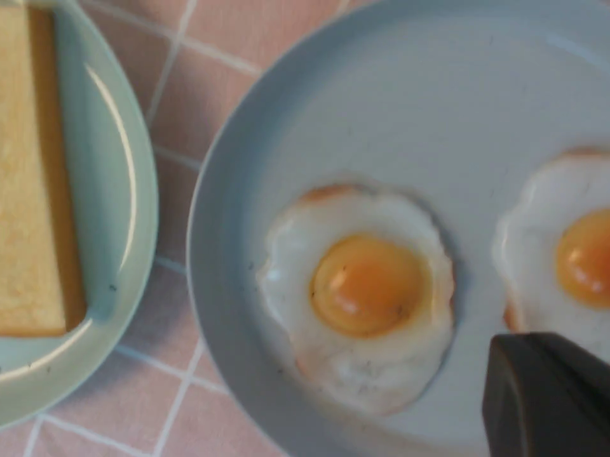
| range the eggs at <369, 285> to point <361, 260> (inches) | 0.4 |
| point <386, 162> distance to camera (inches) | 8.2 |
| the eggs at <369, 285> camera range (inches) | 8.1 |
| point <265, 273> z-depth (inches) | 8.5 |
